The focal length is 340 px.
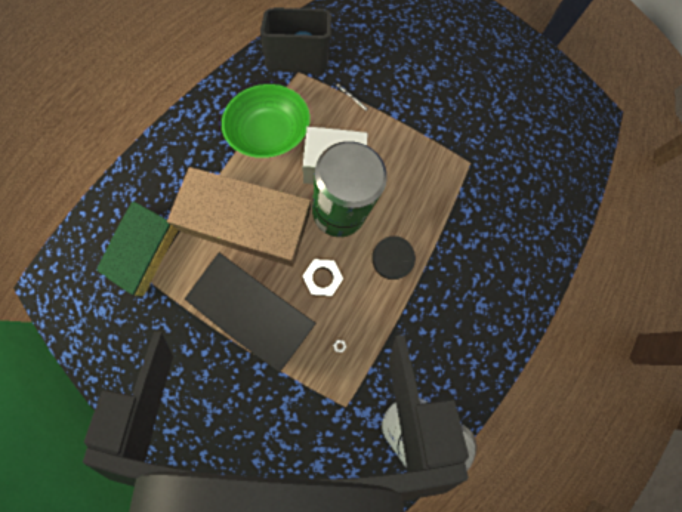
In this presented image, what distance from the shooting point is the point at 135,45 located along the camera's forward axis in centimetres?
123.9

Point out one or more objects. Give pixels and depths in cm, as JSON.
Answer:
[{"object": "cap", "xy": [394, 258], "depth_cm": 39.8}, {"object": "bin", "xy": [295, 46], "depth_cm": 39.0}, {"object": "can", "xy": [346, 187], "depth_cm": 29.0}, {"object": "bowl", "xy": [265, 120], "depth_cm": 42.1}, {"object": "box", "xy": [249, 312], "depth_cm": 33.0}, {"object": "nut", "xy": [323, 267], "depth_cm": 38.4}]

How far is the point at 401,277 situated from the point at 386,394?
14.1cm

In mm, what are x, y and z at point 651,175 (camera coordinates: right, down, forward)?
(1972, -430, 1447)

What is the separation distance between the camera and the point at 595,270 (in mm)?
1270

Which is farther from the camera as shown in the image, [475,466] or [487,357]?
[475,466]

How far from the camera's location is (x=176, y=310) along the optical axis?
371 millimetres

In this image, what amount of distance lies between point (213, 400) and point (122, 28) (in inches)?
76.94

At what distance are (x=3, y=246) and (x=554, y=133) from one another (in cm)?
199.8

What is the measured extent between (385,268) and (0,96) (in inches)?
94.63

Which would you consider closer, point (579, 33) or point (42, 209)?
point (42, 209)

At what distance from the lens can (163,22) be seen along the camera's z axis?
1278 mm

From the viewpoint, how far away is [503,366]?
1.314ft

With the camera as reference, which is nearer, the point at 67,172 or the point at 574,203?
the point at 574,203

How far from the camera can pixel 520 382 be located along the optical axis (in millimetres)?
1146

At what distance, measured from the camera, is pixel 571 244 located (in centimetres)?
44.4

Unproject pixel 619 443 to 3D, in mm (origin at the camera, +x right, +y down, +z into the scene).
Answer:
(1446, 983, 1140)

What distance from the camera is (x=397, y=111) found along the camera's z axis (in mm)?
449
